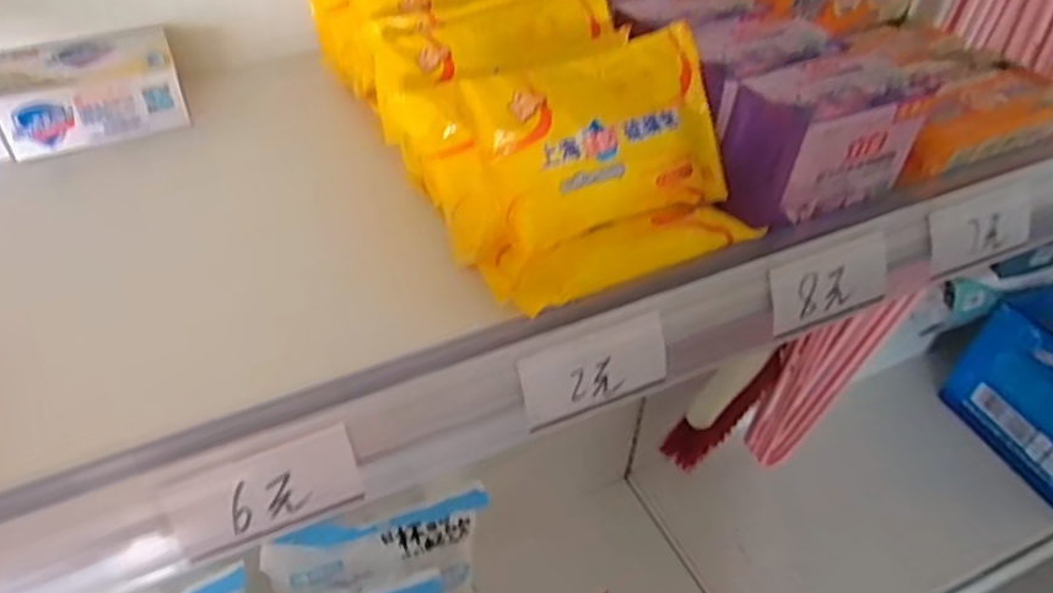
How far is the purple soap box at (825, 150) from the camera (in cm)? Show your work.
Endpoints: (721, 139), (916, 139)
Actual size: about 8.9 cm
Apparent size = 916 - 721 = 195 px
Focal length: about 730 px
Depth = focal length * actual size / apparent size = 730 * 8.9 / 195 = 33.3 cm
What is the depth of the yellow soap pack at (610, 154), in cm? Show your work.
Endpoints: (476, 211), (717, 143)
Actual size: about 10.7 cm
Apparent size = sqrt((717 - 476)^2 + (211 - 143)^2) = 250 px
Depth = focal length * actual size / apparent size = 730 * 10.7 / 250 = 31.2 cm
